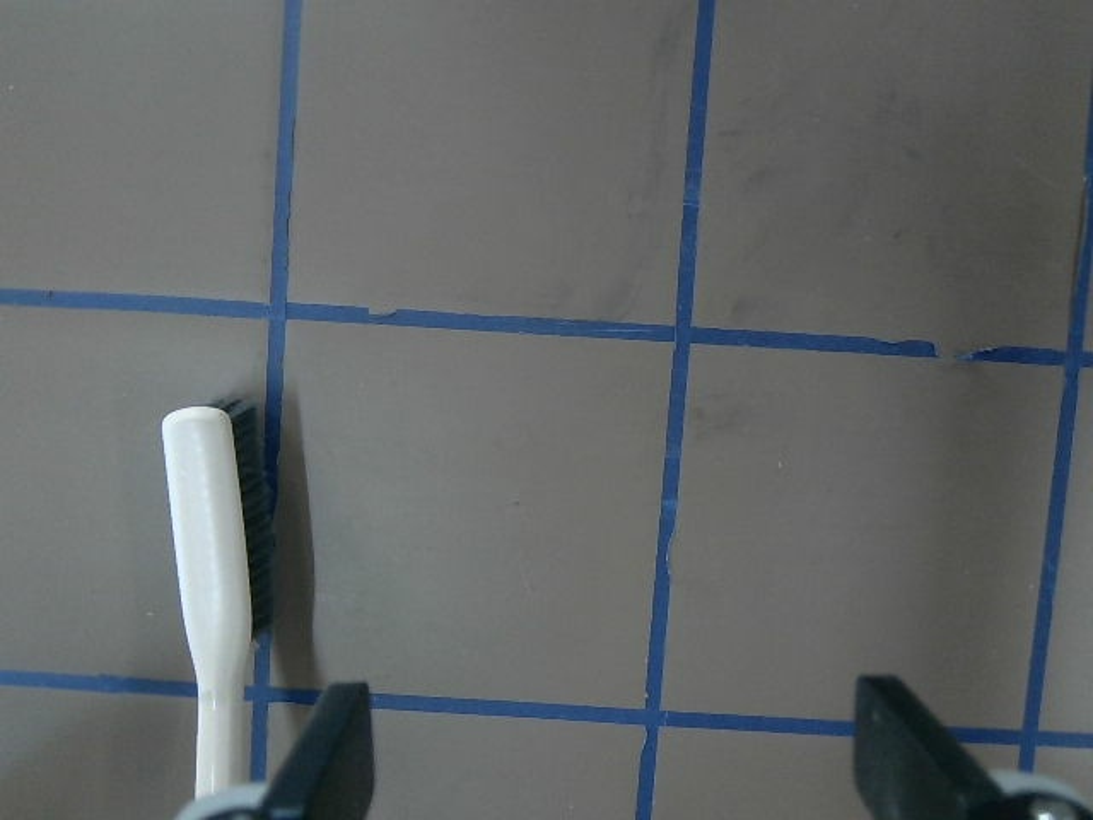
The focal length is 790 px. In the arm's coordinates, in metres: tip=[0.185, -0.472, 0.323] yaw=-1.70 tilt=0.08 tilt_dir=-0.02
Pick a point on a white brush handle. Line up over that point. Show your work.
White brush handle: at (198, 445)
Going straight down, the gripper lands at: (577, 499)
Error right in the image ~ -0.206 m
Error up in the image ~ 0.040 m
Image right, in the arm's axes = (cos(yaw), sin(yaw)) = (cos(-1.70), sin(-1.70)) = (-0.129, -0.992)
Image up, in the arm's axes = (-sin(yaw), cos(yaw)) = (0.992, -0.129)
Move = error right * image right + error up * image up = -0.206 * (-0.129, -0.992) + 0.040 * (0.992, -0.129) = (0.066, 0.199) m
Goal = tip + move = (0.185, -0.472) + (0.066, 0.199) = (0.251, -0.273) m
Length of the move = sqrt(0.066**2 + 0.199**2) = 0.210 m
Already lined up (within 0.02 m)? 0.210 >= 0.02, so no
